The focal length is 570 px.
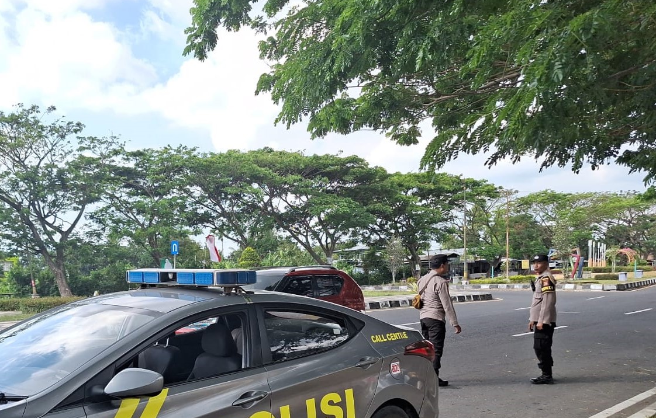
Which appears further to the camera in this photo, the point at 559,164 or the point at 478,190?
the point at 478,190

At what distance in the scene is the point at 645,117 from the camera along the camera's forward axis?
699 centimetres

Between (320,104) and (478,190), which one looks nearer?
(320,104)

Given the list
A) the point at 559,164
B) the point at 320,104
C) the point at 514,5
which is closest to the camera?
the point at 514,5

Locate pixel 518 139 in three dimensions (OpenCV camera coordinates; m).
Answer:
(1.53, -0.56, 4.62)

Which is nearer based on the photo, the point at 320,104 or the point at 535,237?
the point at 320,104

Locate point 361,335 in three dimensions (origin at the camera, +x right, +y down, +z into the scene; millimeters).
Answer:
(223, 840, 3802)

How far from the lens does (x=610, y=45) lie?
5.07 m

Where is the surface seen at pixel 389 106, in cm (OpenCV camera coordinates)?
(86, -144, 806)

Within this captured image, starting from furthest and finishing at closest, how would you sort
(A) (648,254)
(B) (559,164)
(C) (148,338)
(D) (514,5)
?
(A) (648,254)
(B) (559,164)
(D) (514,5)
(C) (148,338)

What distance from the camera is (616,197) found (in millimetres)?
58205

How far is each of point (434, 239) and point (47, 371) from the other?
135 feet

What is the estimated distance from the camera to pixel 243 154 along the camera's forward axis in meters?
33.0

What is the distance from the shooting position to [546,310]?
22.8 feet

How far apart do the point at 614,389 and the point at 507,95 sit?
410 centimetres

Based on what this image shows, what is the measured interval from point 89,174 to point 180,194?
5117 millimetres

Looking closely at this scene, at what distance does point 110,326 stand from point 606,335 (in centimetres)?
1131

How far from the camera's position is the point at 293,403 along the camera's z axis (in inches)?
124

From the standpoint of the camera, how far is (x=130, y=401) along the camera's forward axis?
2590 mm

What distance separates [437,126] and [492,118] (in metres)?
3.91

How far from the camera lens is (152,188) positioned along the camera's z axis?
31686mm

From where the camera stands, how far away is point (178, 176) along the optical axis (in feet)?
104

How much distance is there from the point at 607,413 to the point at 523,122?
11.1ft
